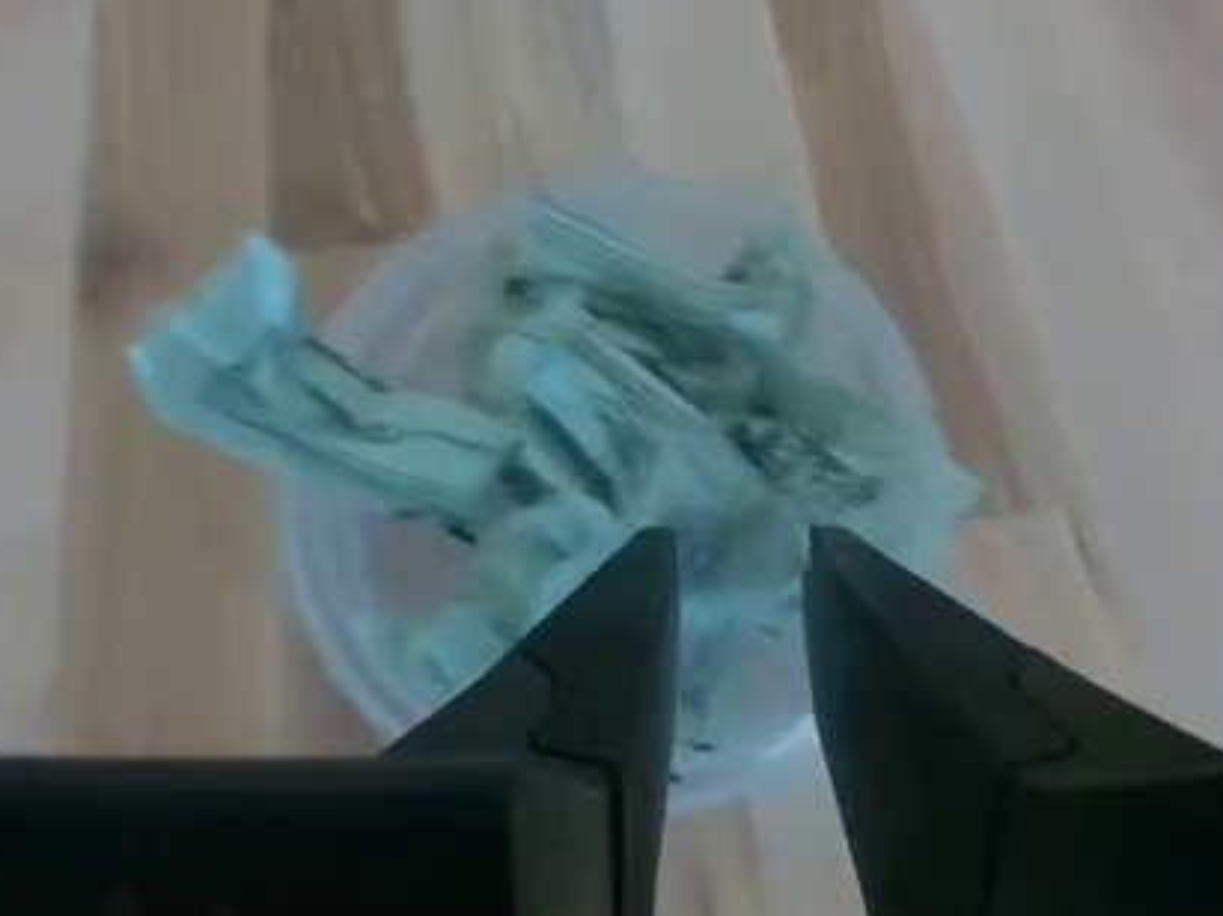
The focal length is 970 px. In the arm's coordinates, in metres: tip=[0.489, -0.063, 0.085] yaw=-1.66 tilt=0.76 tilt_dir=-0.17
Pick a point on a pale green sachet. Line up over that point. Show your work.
Pale green sachet: pixel (245, 382)
Spot straight below the gripper: (710, 608)
Error right in the picture ≈ -0.068 m
Error up in the picture ≈ 0.031 m
Picture right, in the arm's axes = (cos(yaw), sin(yaw)) = (cos(-1.66), sin(-1.66)) = (-0.089, -0.996)
Picture up, in the arm's axes = (-sin(yaw), cos(yaw)) = (0.996, -0.089)
Move = error right × picture right + error up × picture up = -0.068 × (-0.089, -0.996) + 0.031 × (0.996, -0.089) = (0.037, 0.065) m
New position = tip + move = (0.489, -0.063) + (0.037, 0.065) = (0.526, 0.002) m
Distance to move = √(0.037² + 0.065²) = 0.075 m
Lined up before the move (within 0.02 m)? 0.075 ≥ 0.02, so no
